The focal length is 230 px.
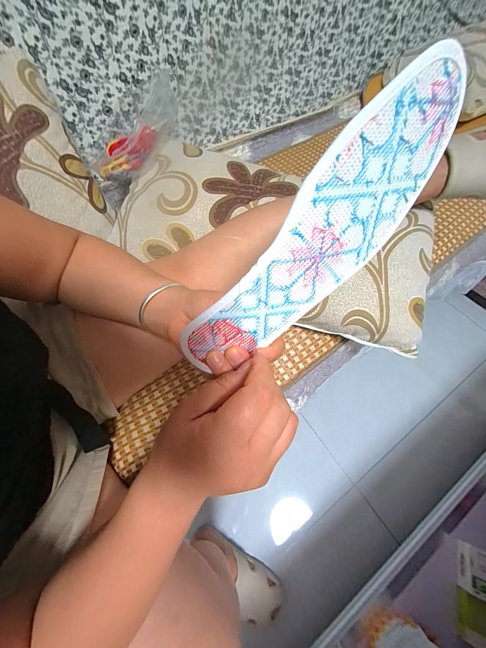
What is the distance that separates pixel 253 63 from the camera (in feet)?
2.075

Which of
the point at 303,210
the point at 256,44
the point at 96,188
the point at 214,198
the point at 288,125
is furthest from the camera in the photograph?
the point at 288,125

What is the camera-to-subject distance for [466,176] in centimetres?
35.7

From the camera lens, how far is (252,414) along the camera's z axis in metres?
0.137

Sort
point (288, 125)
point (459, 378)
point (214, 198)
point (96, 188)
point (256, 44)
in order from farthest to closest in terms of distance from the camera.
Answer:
point (459, 378) → point (288, 125) → point (256, 44) → point (96, 188) → point (214, 198)

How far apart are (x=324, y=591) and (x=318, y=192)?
934 mm

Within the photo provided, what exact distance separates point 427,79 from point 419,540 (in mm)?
875

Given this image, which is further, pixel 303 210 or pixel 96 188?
pixel 96 188

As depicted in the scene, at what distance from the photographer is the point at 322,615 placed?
22.58 inches

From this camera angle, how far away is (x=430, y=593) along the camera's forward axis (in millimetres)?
499

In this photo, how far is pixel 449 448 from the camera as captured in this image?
76.5 cm

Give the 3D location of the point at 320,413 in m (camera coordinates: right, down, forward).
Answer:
(0.264, 0.305, 0.790)

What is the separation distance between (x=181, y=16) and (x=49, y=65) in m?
0.300

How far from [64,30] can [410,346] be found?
2.865 ft

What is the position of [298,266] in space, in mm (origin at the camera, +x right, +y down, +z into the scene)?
(38, -39, 159)

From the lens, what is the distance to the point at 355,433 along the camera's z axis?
2.502 ft

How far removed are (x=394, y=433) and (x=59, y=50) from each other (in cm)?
129.1

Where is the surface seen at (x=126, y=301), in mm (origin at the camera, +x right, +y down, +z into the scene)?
(-127, -25, 253)

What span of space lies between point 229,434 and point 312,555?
0.861 metres

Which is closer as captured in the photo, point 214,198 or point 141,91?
point 214,198

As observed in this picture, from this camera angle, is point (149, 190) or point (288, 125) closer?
point (149, 190)

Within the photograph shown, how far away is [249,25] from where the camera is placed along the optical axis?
57.9cm

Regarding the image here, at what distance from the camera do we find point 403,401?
835 mm
